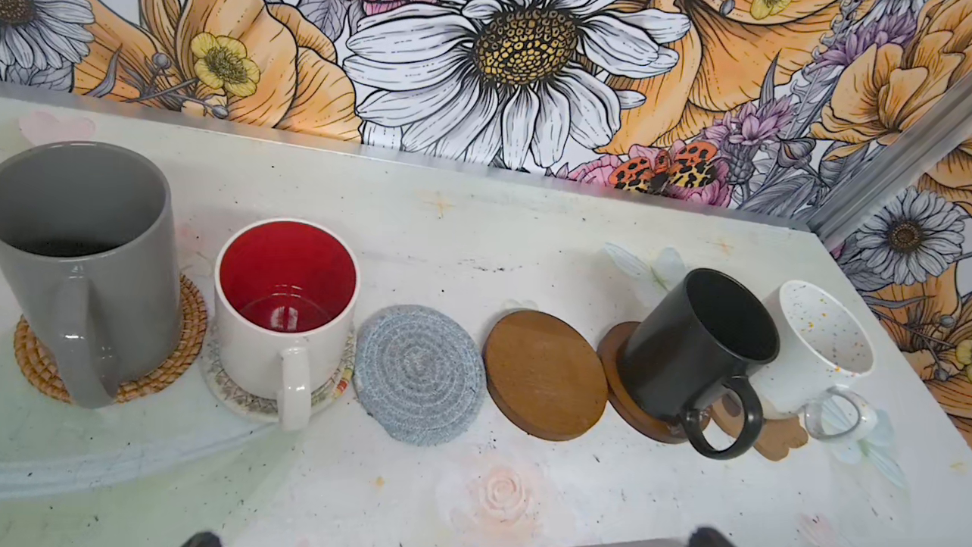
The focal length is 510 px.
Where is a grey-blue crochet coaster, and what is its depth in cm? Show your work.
Position in the image: (418, 359)
Opposite edges: (419, 305), (419, 445)
Size in the image = 445 - 305 = 140 px
Physical size ≈ 10.8 cm
Depth = focal length × physical size / size in the image = 510 × 10.8 / 140 = 39.3 cm
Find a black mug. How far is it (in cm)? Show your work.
Position in the image: (705, 337)
Opposite edges: (667, 422), (758, 299)
Size in the image = √((758 - 667)² + (422 - 299)²) = 153 px
Physical size ≈ 11.8 cm
Depth = focal length × physical size / size in the image = 510 × 11.8 / 153 = 39.3 cm
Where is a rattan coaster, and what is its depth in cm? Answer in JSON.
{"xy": [34, 359], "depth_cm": 31.1}
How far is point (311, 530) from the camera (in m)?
0.308
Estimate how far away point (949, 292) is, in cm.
64.8
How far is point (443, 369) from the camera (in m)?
0.398
